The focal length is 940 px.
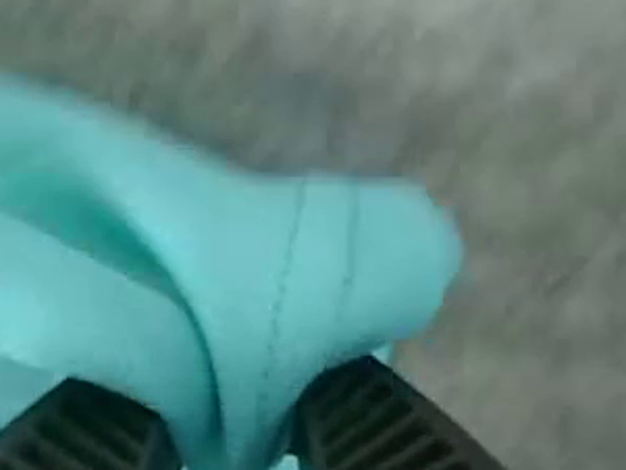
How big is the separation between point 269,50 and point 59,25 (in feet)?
0.137

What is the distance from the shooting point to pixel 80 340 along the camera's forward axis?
114 millimetres

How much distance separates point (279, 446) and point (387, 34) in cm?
9.8

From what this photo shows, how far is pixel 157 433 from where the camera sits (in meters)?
0.110

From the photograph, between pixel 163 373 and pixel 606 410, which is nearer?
pixel 163 373

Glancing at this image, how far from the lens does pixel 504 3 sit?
7.61 inches

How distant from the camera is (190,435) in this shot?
11.6 cm

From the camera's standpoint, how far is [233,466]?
120mm

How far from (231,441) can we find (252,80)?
0.292ft

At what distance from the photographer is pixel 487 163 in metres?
0.192

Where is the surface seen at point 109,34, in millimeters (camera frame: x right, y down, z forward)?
(-41, -40, 184)

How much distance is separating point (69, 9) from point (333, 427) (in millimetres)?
110

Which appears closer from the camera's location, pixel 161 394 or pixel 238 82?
pixel 161 394

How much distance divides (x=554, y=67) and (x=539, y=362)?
61 mm

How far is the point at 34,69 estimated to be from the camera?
0.598ft

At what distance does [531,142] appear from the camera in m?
0.194

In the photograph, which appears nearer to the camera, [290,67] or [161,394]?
[161,394]

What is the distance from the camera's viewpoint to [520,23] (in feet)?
0.635

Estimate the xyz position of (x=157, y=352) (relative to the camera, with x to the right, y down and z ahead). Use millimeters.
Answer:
(-19, 14, 116)

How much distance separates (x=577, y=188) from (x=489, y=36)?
0.036 meters

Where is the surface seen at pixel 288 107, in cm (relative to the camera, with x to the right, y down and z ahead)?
(-0.5, -2.6, 18.8)
